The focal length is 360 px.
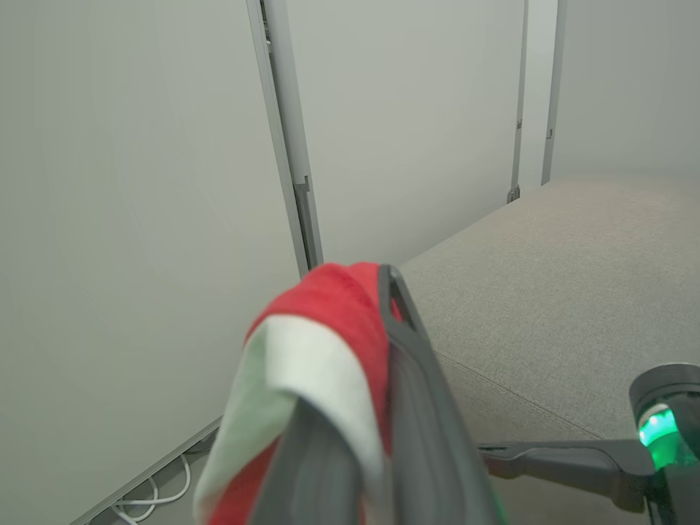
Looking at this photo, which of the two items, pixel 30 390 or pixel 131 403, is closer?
pixel 30 390

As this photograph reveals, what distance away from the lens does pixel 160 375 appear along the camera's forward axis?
2.134 ft

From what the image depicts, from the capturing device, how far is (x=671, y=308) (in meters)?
0.42

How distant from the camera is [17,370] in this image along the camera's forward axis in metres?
0.51

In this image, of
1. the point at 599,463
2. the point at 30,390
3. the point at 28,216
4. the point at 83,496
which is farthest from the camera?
the point at 83,496

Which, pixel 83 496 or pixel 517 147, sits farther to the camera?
pixel 517 147

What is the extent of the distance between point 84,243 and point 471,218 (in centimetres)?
114.4

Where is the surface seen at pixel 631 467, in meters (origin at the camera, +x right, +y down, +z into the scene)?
(0.109, 0.080, 0.127)

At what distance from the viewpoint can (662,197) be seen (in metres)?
0.75

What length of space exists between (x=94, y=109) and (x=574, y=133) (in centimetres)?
141.7

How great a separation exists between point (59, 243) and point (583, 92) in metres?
1.49

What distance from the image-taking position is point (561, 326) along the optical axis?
42.6 centimetres

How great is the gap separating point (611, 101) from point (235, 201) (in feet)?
4.07

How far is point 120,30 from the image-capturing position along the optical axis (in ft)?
1.61

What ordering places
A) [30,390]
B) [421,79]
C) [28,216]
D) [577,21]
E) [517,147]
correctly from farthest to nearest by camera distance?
1. [517,147]
2. [577,21]
3. [421,79]
4. [30,390]
5. [28,216]

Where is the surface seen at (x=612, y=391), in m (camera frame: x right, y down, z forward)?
(0.271, 0.135, 0.344)

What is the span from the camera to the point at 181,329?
65.7cm

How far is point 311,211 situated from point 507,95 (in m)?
0.93

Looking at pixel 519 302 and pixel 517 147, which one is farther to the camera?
pixel 517 147

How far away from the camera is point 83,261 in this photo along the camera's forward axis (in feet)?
1.75

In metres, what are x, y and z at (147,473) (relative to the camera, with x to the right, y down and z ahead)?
(-0.368, 0.386, 0.677)

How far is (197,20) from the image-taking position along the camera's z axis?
1.806 ft

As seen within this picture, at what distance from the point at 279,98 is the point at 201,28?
168 mm
